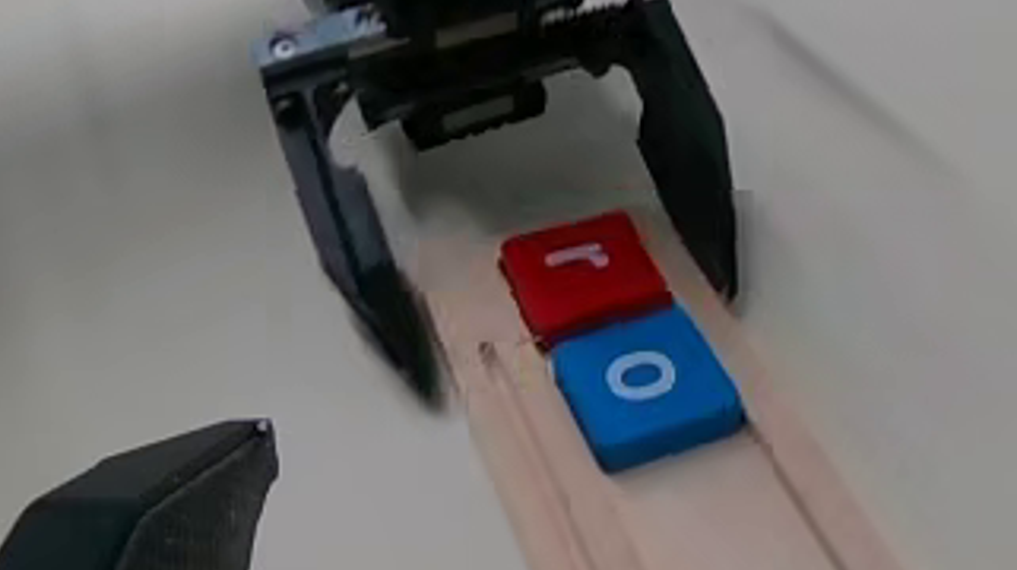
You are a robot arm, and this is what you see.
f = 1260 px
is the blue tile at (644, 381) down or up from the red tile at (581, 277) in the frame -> down
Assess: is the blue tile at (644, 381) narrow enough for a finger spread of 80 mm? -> Yes
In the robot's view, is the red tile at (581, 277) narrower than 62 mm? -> Yes
